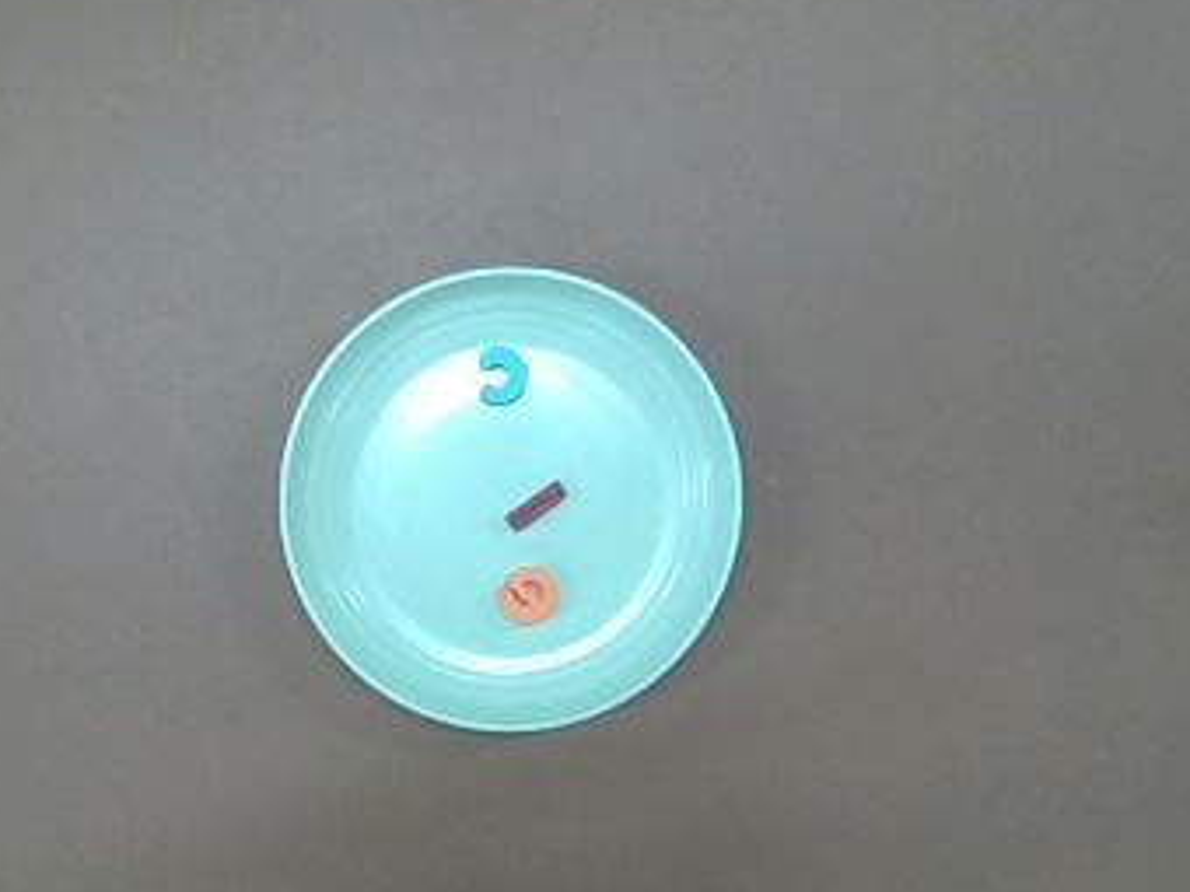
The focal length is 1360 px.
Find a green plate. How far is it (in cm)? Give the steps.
Position in the image: (407, 470)
Endpoints: (348, 662), (674, 336)
Span in pixels = √((674 - 348)² + (662 - 336)²) = 461 px
Actual span ≈ 19.6 cm
Distance = focal length × actual span / span in pixels = 1360 × 19.6 / 461 = 57.8 cm
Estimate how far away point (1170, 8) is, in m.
0.576
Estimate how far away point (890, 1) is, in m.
0.576
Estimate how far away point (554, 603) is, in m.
0.600
